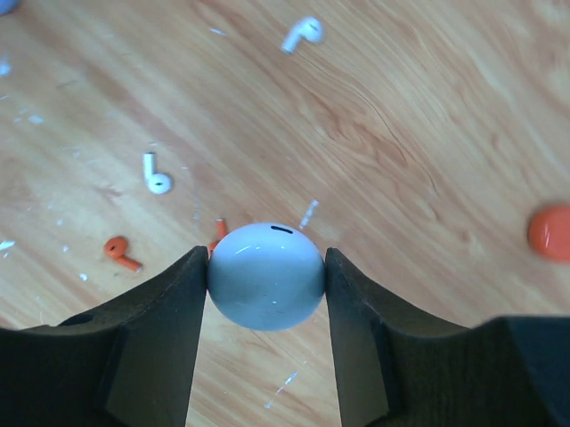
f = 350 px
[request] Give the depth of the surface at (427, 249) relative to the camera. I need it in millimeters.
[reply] It's roughly 293 mm from the lens.
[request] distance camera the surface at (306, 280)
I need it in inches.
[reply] It's 5.2 in away.
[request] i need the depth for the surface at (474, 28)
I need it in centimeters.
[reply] Roughly 27.2 cm from the viewpoint.
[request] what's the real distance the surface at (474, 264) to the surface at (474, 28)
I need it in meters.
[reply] roughly 0.194 m
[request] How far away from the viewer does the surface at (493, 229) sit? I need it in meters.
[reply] Around 0.294 m.
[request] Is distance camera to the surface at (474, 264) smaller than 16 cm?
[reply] Nope.
